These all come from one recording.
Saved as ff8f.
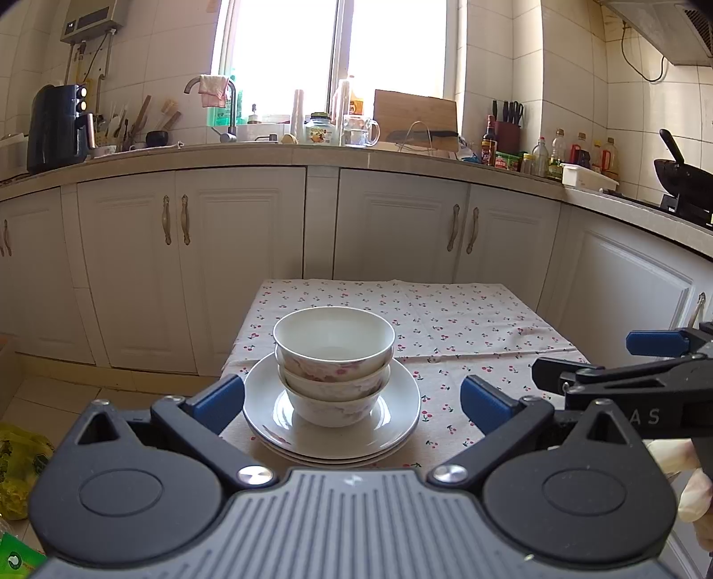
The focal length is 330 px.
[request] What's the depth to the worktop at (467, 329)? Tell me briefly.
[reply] 56 cm or so.
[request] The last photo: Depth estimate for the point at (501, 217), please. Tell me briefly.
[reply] Roughly 95 cm.
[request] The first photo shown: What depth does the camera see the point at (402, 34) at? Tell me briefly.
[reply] About 117 cm from the camera.
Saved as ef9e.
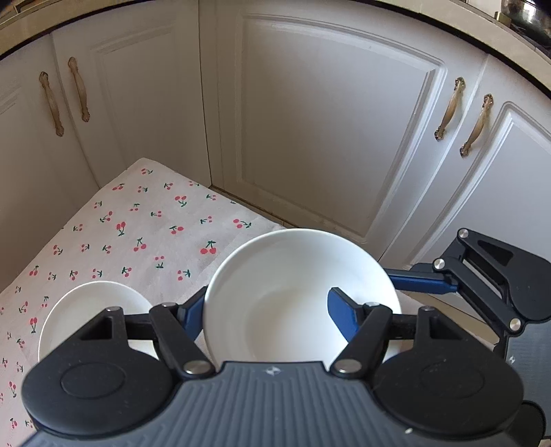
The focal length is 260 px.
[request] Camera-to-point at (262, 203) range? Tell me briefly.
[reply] Approximately 87 cm.
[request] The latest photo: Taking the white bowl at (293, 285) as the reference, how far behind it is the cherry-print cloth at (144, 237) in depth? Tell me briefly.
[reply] Just about 8 cm.
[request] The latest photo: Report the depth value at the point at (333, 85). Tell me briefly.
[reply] Maybe 47 cm.
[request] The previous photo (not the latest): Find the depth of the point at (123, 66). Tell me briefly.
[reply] Approximately 94 cm.
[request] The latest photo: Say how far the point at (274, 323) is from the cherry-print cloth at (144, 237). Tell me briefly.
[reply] ~16 cm
